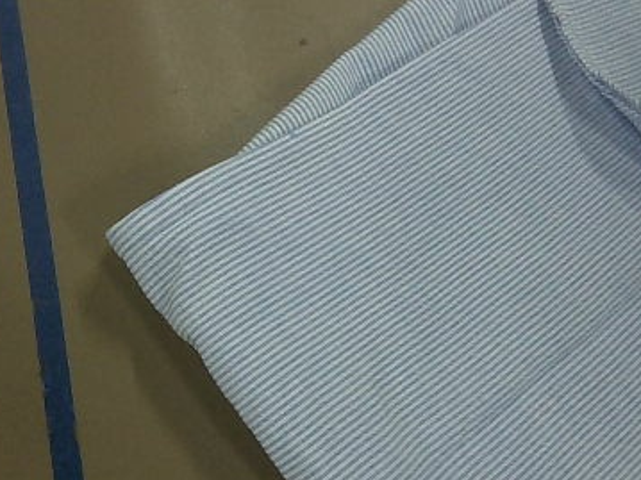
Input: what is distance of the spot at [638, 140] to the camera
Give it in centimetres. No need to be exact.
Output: 37 centimetres.
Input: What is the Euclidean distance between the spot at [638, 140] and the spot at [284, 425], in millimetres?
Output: 202 millimetres.
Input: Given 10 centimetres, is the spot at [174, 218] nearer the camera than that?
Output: No.
